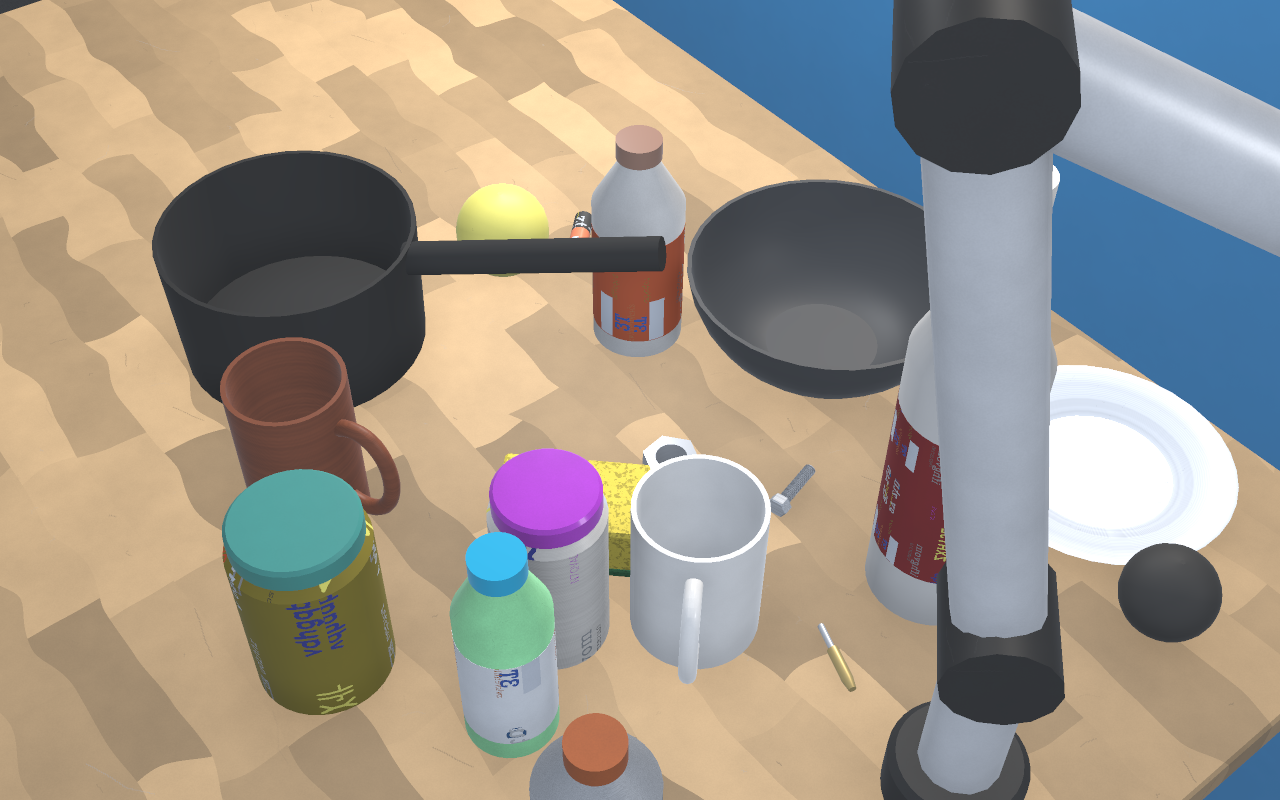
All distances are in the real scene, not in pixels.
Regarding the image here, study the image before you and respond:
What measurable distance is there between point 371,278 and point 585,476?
1.176ft

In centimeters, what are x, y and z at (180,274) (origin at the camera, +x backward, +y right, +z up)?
(-99.9, -31.3, 8.5)

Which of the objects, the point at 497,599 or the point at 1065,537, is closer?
the point at 497,599

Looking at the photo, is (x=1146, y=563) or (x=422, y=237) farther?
(x=422, y=237)

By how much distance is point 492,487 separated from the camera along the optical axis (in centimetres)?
76.9

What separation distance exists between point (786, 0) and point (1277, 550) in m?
0.814

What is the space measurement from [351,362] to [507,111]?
0.349 metres

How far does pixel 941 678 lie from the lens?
0.663m

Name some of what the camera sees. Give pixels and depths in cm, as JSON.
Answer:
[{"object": "bolt", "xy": [790, 491], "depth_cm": 92.1}, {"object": "mug", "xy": [312, 439], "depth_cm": 83.3}]

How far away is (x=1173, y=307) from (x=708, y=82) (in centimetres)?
44.3

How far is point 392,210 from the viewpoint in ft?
3.342

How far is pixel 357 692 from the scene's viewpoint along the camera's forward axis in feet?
2.649

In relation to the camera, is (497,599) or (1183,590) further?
(1183,590)

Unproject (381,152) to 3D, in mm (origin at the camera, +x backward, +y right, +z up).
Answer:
(-1176, -207, 198)

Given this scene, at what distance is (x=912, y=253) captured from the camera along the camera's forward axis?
1.033 m

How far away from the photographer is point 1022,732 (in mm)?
814

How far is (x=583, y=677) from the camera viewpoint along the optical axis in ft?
2.742

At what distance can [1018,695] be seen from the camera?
2.179ft
